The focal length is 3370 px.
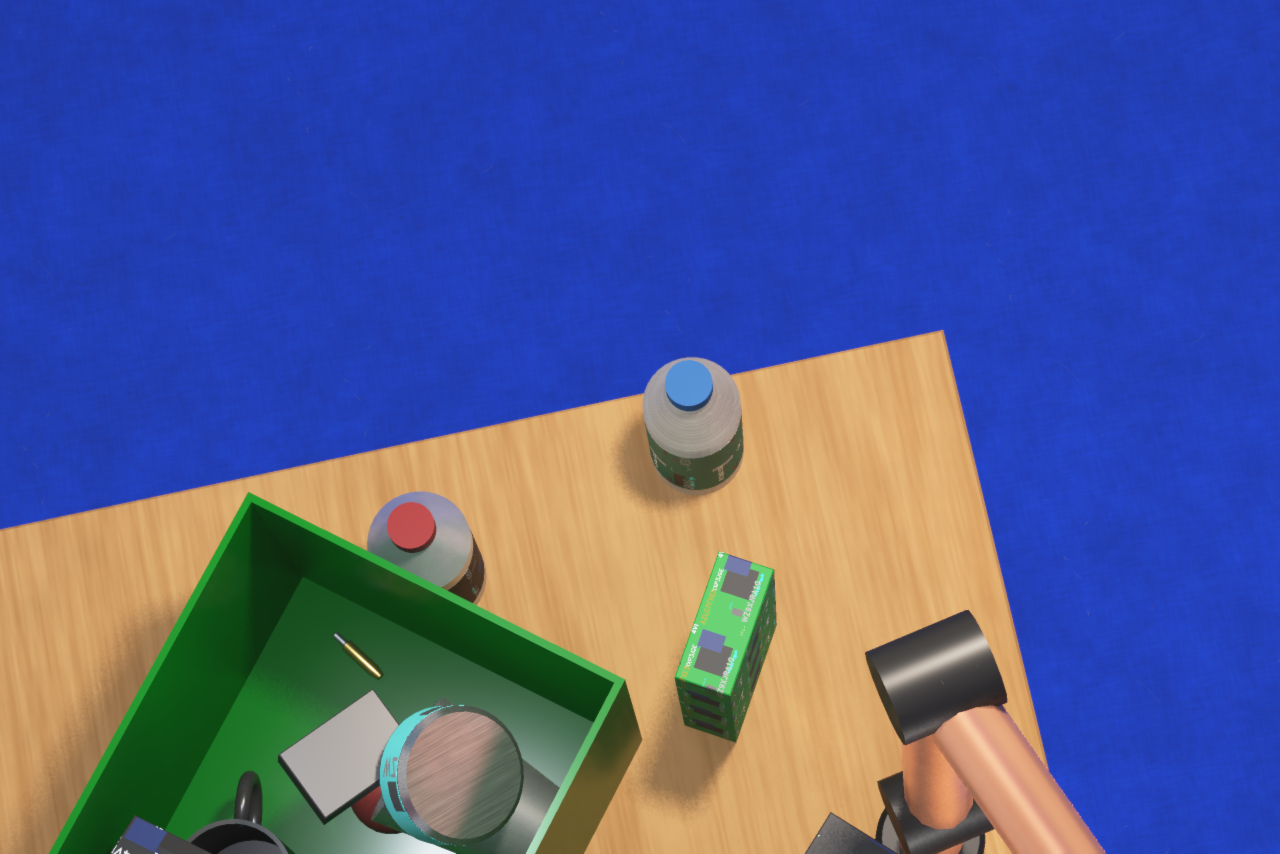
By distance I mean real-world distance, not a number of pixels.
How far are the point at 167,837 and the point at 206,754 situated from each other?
0.17m

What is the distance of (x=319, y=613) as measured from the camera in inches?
89.12

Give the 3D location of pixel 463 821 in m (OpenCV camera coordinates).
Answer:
(-0.107, 0.239, 2.042)

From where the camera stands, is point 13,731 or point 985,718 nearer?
point 985,718

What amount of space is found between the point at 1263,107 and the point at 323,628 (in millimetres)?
1297

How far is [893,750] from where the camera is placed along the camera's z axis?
7.297 feet

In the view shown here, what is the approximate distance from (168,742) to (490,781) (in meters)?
0.23

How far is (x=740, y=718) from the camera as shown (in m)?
2.20

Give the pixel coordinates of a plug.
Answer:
(359, 656)

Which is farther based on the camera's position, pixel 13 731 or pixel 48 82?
pixel 48 82

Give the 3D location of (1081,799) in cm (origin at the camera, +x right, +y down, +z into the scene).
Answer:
(39.7, 33.5, 302.4)

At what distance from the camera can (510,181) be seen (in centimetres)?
320.0

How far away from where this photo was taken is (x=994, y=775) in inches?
69.46

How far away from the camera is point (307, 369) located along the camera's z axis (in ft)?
10.37

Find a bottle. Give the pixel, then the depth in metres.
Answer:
[430,543], 2.126 metres

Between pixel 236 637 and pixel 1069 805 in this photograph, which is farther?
pixel 236 637

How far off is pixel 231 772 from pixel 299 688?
2.81 inches

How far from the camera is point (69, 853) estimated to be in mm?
2036

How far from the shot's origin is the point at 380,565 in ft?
6.71
